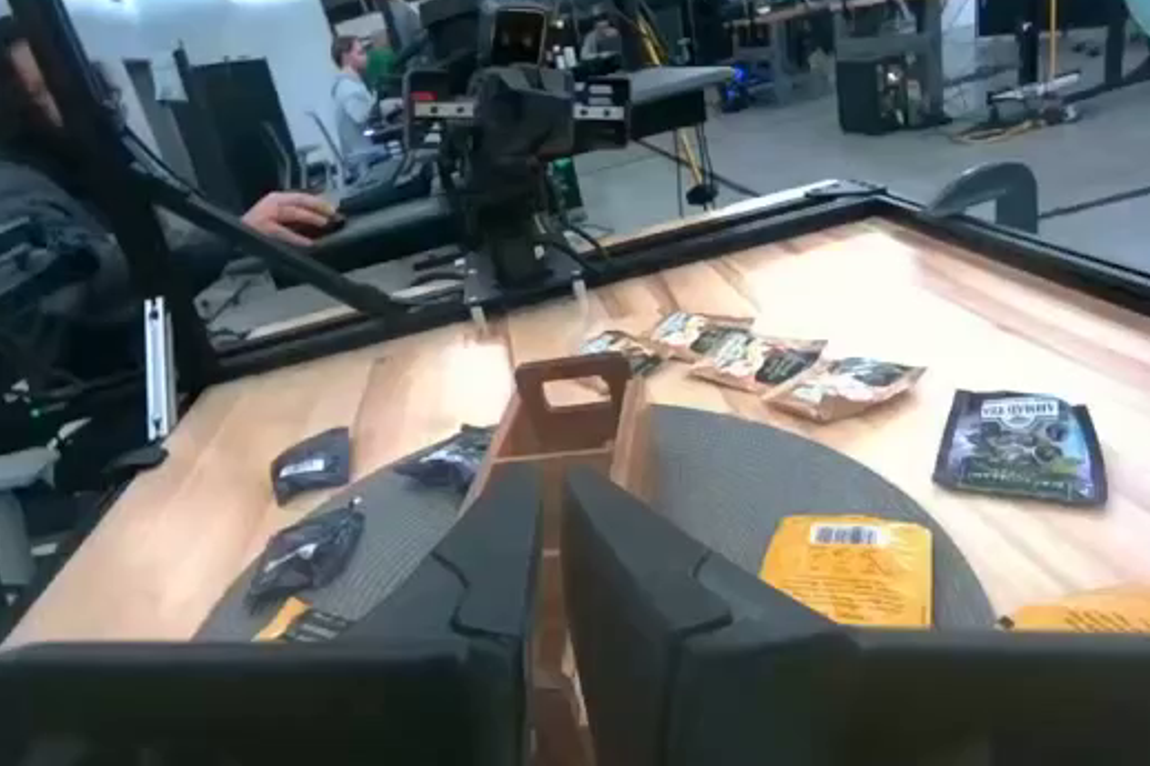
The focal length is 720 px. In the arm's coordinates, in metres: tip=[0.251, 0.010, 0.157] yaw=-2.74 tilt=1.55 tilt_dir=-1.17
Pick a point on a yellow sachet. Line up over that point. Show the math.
Yellow sachet: pixel (849, 562)
Where the gripper would land: below the picture
Error right in the picture: about 0.108 m
Error up in the picture: about 0.154 m
Picture right, in the arm's axes = (cos(yaw), sin(yaw)) = (cos(-2.74), sin(-2.74)) = (-0.920, -0.391)
Picture up, in the arm's axes = (-sin(yaw), cos(yaw)) = (0.391, -0.920)
Move = error right * picture right + error up * picture up = 0.108 * (-0.920, -0.391) + 0.154 * (0.391, -0.920) = (-0.039, -0.184) m
Target = tip + move = (0.251, 0.010) + (-0.039, -0.184) = (0.212, -0.174) m
Distance to move = sqrt((-0.039)^2 + (-0.184)^2) = 0.188 m
Already lined up (within 0.02 m)? 0.188 >= 0.02, so no
